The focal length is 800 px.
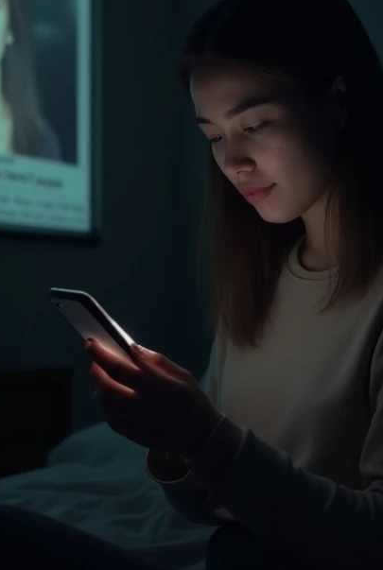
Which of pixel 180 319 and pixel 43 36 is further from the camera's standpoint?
pixel 180 319

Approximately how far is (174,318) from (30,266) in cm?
90

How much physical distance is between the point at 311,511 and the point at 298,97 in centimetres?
45

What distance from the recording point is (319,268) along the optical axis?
3.29 ft

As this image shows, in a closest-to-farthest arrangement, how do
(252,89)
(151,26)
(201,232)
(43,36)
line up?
(252,89), (201,232), (43,36), (151,26)

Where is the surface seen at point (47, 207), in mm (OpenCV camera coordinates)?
(-526, -284, 2918)

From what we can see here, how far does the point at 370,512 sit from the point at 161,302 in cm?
283

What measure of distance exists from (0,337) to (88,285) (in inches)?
18.9

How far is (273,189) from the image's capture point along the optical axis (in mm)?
942

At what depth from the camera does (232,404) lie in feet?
3.21

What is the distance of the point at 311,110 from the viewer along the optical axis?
896 millimetres

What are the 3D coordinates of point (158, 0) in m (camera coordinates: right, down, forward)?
(-0.15, -1.26, 3.46)

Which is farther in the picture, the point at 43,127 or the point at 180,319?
the point at 180,319

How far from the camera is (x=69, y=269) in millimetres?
3037

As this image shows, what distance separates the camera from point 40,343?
9.58 feet

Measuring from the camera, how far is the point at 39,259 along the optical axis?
2904 millimetres

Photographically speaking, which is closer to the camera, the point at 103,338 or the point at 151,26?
the point at 103,338

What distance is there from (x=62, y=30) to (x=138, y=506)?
2.03 meters

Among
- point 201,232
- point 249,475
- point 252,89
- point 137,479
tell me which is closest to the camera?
point 249,475

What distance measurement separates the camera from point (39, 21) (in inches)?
113

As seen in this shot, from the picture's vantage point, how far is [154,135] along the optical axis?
345 cm

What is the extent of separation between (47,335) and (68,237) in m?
0.37

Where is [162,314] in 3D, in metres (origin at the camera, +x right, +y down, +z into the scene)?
(-0.13, 0.13, 3.51)
